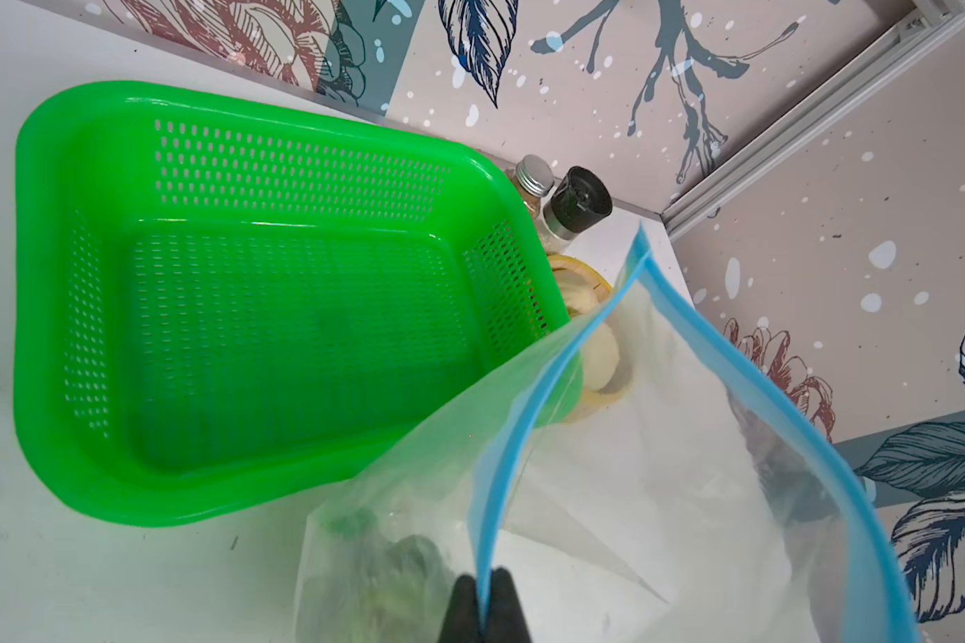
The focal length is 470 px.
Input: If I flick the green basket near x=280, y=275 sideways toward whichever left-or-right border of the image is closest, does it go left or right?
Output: Left.
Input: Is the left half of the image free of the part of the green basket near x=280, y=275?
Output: No.
